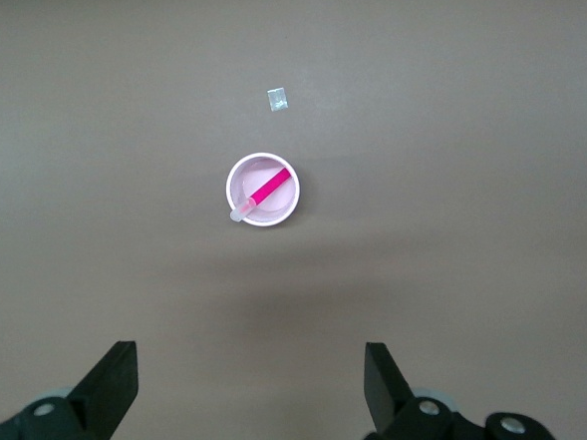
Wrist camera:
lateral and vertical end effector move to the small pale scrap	0 in to the right, 7 in up
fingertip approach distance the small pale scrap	15 in
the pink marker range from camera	21 in
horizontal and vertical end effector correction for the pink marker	0 in to the right, 2 in up
